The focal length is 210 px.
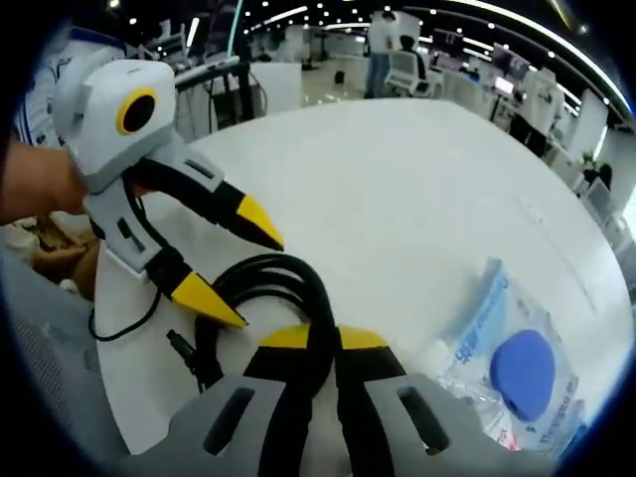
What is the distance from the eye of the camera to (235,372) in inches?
4.30

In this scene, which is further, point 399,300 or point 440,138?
point 440,138

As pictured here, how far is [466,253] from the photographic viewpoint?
172 millimetres

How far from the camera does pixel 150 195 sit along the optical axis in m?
0.229

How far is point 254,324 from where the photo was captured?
0.437ft

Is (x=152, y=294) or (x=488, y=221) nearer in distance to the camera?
(x=152, y=294)

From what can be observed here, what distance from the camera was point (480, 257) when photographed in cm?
16.8

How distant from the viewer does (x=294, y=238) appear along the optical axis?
0.182m

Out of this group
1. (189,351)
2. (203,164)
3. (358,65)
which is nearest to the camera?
(189,351)

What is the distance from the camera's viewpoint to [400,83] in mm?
2056

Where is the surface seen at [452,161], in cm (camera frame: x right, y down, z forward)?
(21.8, -12.2, 28.8)

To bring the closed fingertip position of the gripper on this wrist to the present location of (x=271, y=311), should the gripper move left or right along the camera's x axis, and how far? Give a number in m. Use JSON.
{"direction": "left", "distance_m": 0.047}

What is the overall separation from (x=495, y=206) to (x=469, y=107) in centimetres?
196.2

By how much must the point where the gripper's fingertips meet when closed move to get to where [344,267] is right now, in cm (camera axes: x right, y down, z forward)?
(0.6, -2.9, 3.6)

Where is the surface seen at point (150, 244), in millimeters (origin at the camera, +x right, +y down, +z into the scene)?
(-97, 6, 91)

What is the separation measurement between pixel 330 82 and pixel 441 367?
5057 mm

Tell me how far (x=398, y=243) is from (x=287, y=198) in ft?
0.393

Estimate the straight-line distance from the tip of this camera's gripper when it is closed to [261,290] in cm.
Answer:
6.2

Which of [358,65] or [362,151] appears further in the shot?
[358,65]

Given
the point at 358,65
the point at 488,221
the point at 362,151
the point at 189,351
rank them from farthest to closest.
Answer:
the point at 358,65 → the point at 362,151 → the point at 488,221 → the point at 189,351

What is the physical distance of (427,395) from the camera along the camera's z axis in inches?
1.77

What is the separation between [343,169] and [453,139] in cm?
30.5

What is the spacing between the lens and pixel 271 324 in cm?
13.4

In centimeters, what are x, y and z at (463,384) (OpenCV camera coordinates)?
(9.6, 10.2, 9.1)

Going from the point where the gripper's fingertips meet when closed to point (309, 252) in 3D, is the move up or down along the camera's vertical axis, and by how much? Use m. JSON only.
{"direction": "up", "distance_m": 0.040}

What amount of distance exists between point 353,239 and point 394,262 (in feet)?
0.133
